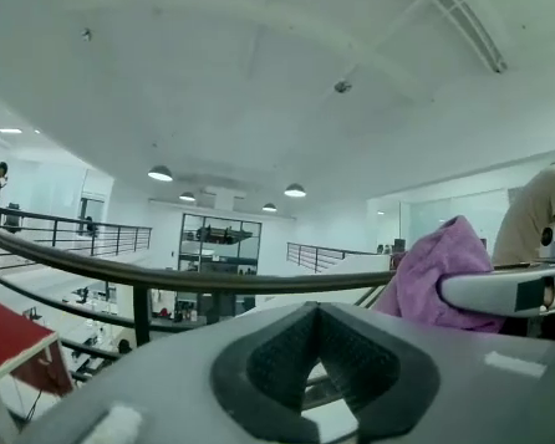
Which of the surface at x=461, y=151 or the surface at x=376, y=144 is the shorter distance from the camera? Should be the surface at x=461, y=151.
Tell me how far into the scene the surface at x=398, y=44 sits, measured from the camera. 1.41 metres, roughly.
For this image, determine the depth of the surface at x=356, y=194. It's 3.81 metres away.
